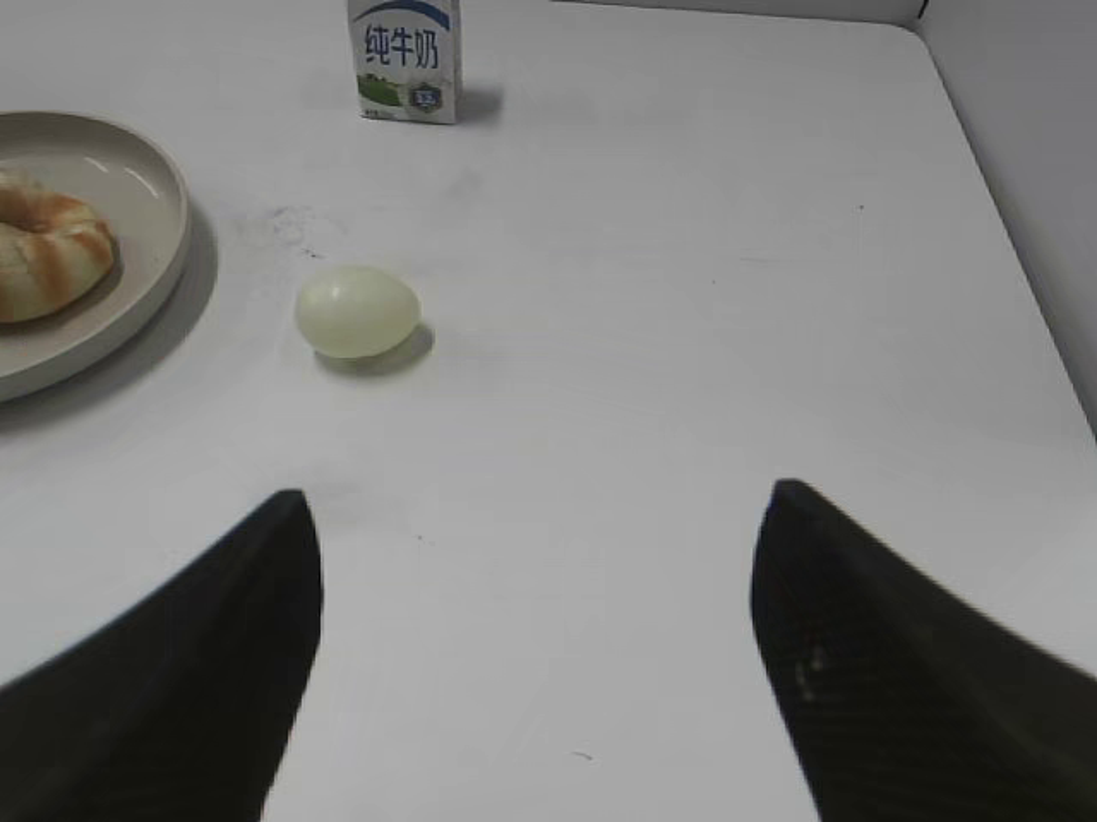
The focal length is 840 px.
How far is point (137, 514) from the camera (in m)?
0.36
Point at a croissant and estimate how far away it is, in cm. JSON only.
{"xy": [43, 257], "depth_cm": 39.8}
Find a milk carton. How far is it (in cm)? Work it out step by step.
Location: (407, 57)
Opposite edges: (353, 62), (460, 62)
Size in the image = 460 - 353 = 107 px
Physical size ≈ 6.7 cm
Distance = focal length · physical size / size in the image = 840 · 6.7 / 107 = 52.6 cm
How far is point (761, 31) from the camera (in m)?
0.62
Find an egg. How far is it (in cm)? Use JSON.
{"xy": [357, 312], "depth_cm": 36.9}
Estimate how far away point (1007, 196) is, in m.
0.52
